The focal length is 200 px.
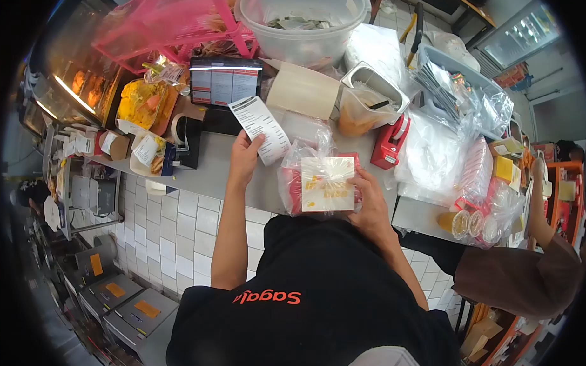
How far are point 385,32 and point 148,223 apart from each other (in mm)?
2232

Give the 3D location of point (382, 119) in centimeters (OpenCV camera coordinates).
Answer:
(20.0, -14.3, 38.8)

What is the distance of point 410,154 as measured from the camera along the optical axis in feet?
1.558

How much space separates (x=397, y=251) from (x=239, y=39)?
0.624 meters

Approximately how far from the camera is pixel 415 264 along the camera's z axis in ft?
4.381

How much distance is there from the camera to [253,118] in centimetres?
44.5

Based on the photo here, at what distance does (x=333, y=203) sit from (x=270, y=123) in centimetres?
23.6

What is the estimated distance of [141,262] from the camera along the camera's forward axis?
1531 mm

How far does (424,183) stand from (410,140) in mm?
137

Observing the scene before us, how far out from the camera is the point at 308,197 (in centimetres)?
38.7

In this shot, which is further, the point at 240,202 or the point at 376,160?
the point at 376,160

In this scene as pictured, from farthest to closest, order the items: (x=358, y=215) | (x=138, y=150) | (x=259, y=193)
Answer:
1. (x=259, y=193)
2. (x=138, y=150)
3. (x=358, y=215)

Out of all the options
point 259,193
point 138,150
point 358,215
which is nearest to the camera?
point 358,215

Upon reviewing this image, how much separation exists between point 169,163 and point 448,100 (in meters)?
0.914

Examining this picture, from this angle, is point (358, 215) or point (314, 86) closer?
point (358, 215)

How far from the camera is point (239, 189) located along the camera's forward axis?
0.408 m

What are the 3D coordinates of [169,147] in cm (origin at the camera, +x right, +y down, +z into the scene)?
(-39.1, -11.0, 51.9)

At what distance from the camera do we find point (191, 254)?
4.828 ft

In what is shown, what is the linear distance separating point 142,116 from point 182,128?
9.51 inches

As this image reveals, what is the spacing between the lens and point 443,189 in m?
0.495

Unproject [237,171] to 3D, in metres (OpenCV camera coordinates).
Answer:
(-0.118, -0.025, 0.406)

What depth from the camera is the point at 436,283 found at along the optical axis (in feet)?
4.315

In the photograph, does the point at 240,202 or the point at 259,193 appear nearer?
the point at 240,202
